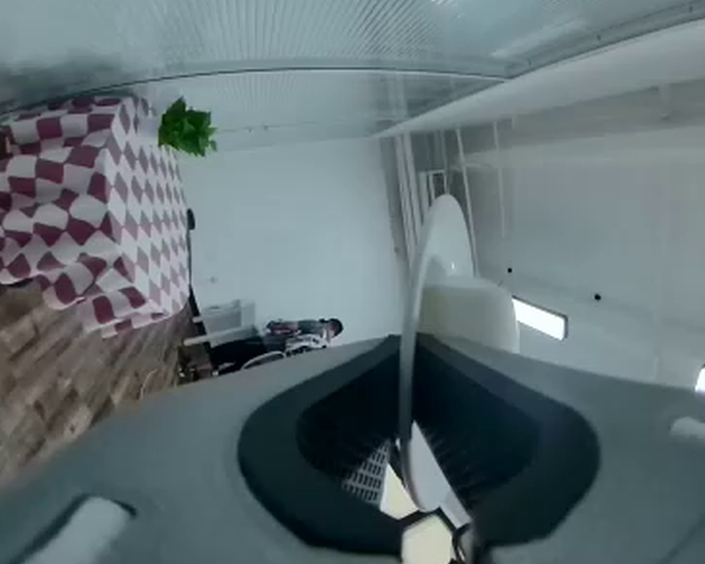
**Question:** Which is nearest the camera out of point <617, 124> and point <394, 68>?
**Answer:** Point <394, 68> is nearer.

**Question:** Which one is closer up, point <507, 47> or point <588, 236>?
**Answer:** Point <507, 47> is the nearer one.

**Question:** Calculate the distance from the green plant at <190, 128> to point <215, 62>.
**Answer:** About 0.241 metres apart.

